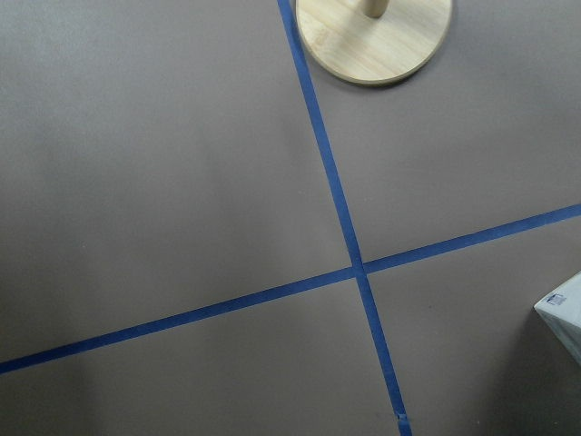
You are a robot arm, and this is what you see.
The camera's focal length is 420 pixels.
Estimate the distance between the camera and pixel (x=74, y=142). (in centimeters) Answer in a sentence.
It's about 37.4 cm away.

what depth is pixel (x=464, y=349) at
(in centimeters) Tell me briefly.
Somewhere near 35.8 cm.

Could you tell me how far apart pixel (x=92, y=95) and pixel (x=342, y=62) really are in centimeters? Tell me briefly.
Somewhere around 22.0 cm.

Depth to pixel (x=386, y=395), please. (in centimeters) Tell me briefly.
Approximately 36.3 cm.

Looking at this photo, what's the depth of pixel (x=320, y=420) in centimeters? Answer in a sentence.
That's 36.8 cm.

